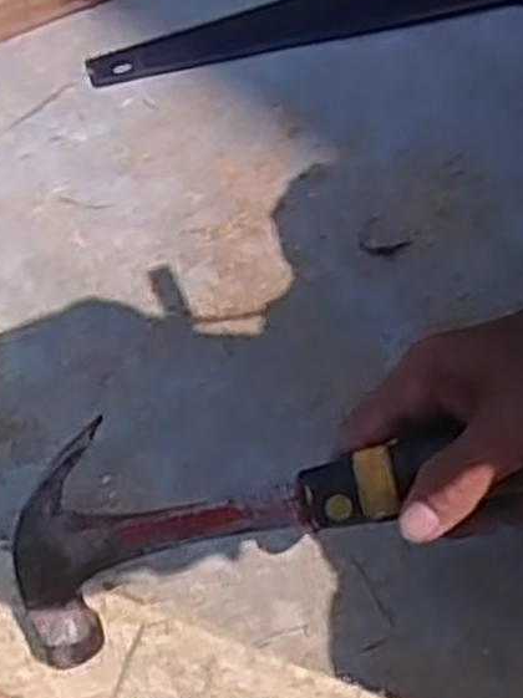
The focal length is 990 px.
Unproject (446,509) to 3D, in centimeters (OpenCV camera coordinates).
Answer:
(7.1, 6.1, 38.3)

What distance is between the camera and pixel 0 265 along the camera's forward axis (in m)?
0.676

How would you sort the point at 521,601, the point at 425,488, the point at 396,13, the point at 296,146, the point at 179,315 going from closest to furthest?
the point at 425,488 < the point at 521,601 < the point at 179,315 < the point at 296,146 < the point at 396,13

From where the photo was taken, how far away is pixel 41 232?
686mm

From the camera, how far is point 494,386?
386mm

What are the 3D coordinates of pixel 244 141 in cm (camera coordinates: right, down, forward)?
(-1.3, -15.3, 71.5)

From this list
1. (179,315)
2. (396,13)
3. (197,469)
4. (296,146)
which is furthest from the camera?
(396,13)

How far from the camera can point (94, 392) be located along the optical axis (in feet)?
2.019

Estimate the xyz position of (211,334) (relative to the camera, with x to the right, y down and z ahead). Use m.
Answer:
(-0.031, -0.010, 0.628)

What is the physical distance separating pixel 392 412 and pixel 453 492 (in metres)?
0.044

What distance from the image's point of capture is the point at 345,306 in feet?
2.056

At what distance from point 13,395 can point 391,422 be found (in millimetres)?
294

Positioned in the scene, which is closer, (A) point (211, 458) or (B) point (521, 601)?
(B) point (521, 601)

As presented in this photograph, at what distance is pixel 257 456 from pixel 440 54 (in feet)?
1.234

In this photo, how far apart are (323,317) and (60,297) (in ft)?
0.574

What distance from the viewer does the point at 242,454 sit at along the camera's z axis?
57.1 cm

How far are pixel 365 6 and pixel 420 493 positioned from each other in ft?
1.754

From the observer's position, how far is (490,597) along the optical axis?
521mm

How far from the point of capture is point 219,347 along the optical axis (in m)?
0.621

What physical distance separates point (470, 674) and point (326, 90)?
0.434 meters

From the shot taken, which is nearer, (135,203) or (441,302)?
(441,302)

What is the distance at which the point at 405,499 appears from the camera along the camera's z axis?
0.398 meters

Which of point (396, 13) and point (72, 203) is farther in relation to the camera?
point (396, 13)
